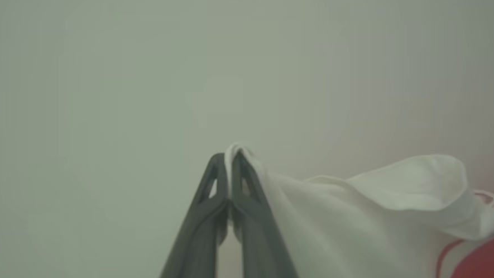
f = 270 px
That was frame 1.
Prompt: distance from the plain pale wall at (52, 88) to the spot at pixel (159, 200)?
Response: 5.2 inches.

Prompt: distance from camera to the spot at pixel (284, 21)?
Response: 9.5 inches.

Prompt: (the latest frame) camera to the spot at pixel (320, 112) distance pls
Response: 9.5 inches.

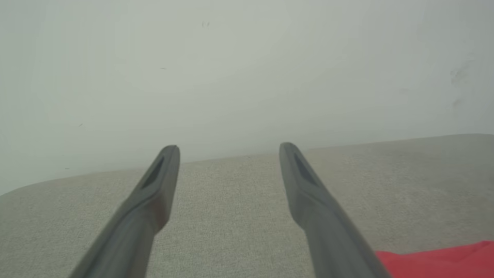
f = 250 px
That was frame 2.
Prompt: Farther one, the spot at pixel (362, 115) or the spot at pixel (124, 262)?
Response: The spot at pixel (362, 115).

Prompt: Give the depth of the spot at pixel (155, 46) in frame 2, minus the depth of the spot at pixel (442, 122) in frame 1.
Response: 11.8 inches.

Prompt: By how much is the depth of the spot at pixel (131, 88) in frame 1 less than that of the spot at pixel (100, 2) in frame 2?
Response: 10.7 inches.

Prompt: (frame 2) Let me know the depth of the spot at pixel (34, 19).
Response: 19.2 inches.

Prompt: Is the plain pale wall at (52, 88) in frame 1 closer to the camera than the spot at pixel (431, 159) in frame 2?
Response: Yep.

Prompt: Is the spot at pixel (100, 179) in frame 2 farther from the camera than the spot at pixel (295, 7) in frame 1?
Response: Yep.

